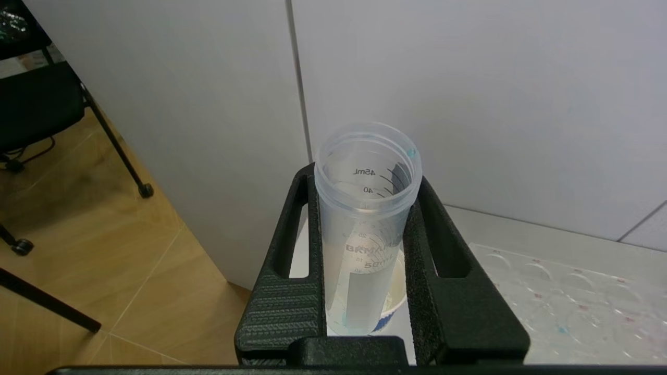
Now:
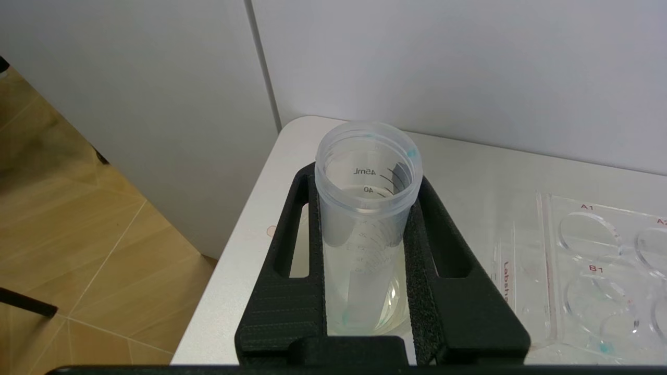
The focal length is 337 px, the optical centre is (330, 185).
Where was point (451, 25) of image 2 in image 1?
[429, 142]
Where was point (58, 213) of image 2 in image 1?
[104, 240]
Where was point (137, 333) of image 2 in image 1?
[170, 350]
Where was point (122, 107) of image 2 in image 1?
[198, 165]
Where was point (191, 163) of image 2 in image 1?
[242, 206]
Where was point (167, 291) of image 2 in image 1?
[197, 314]
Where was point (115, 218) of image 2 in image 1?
[154, 246]
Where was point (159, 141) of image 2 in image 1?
[220, 189]
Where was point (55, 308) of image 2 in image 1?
[99, 324]
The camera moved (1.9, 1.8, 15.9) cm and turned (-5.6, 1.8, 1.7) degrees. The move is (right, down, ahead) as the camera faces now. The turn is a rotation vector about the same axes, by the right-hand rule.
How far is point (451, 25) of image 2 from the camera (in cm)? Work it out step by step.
Match in image 1: (429, 142)
Lens distortion: small
Corrected for the turn = (429, 142) rotated by (5.6, -1.8, -1.7) degrees = (417, 106)
Disparity in y = 106 - 25 = 81 px
Pixels from centre = 106 - 185 = -79 px
Depth = (focal length * move down - pixels from centre * move ahead) / disparity = (337 * 1.8 - (-79) * 15.9) / 81 = (606.6 - (-1256.1)) / 81 = 1862.7 / 81 = 23.0 cm
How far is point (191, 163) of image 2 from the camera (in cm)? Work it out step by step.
Match in image 1: (242, 206)
Lens distortion: small
Corrected for the turn = (242, 206) rotated by (5.6, -1.8, -1.7) degrees = (231, 176)
Disparity in x = 231 - 191 = 40 px
Pixels from centre = 231 - 330 = -99 px
Depth = (focal length * move right - pixels from centre * move ahead) / disparity = (337 * 1.9 - (-99) * 15.9) / 40 = (640.3 - (-1574.1)) / 40 = 2214.4 / 40 = 55.4 cm
